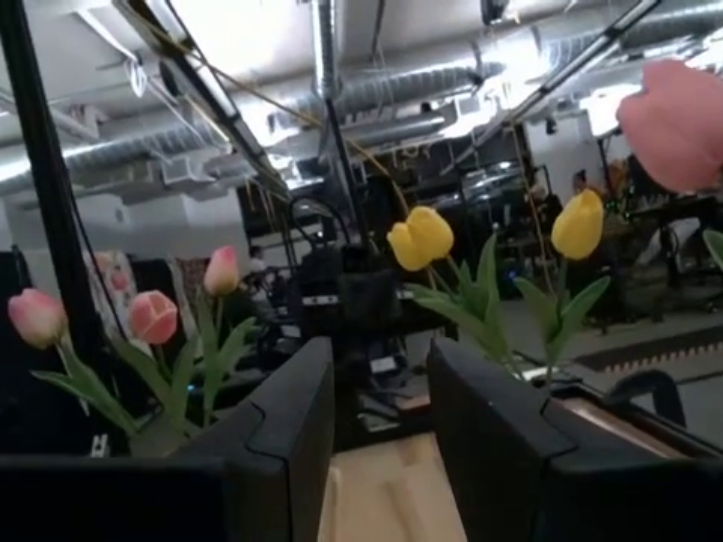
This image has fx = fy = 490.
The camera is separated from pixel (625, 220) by 4.69 m.
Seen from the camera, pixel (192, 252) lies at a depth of 5.32 m.
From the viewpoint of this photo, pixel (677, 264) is 4.56 m away.
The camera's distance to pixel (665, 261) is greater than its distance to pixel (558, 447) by 4.54 m.
